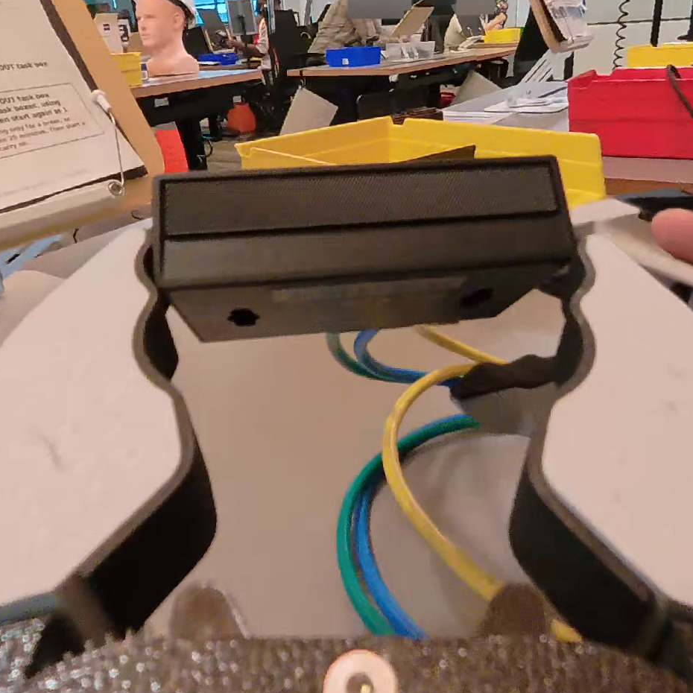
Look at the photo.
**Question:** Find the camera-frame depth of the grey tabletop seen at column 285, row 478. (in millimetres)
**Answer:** Depth: 308mm.

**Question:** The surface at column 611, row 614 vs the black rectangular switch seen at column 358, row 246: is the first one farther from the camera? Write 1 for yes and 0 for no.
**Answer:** 0

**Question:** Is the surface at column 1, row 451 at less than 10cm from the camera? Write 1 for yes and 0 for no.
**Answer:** 1

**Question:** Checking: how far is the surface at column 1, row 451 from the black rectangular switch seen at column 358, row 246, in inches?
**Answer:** Approximately 2.6in.

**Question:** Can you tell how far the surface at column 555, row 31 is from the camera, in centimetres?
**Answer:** Estimated at 110.0cm.

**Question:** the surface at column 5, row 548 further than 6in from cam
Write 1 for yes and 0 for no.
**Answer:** 0

